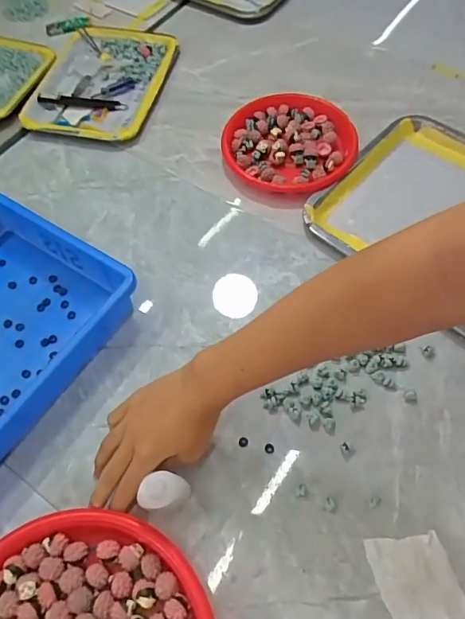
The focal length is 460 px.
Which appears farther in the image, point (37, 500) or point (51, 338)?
point (51, 338)

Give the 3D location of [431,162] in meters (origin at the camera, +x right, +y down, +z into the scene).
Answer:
(0.266, -0.196, 0.618)

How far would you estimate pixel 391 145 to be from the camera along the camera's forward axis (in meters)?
0.644

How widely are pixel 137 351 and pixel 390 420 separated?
278 mm

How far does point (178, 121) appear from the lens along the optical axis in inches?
27.25

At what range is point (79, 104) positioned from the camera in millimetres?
698

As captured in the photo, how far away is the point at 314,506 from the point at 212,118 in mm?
546

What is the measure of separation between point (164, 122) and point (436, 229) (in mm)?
543

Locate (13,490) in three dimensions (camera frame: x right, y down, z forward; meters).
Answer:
(-0.213, 0.176, 0.452)

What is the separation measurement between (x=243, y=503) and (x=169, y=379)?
141 millimetres

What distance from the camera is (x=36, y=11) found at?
84.4cm

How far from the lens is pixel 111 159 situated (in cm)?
65.9

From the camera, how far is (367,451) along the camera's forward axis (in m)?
0.457

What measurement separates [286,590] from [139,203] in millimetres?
475

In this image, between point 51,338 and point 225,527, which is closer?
point 225,527

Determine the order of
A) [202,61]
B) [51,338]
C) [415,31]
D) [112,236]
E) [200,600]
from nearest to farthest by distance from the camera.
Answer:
[200,600]
[51,338]
[112,236]
[202,61]
[415,31]

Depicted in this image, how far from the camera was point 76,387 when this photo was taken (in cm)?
49.5

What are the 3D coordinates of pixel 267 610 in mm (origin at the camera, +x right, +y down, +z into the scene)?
(30, 257, 396)

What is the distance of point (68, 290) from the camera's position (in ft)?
1.819

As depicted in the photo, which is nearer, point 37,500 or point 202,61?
point 37,500

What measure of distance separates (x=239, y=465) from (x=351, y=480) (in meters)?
0.109

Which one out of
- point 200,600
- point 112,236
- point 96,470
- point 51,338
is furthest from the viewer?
point 112,236

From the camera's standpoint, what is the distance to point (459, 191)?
0.576m
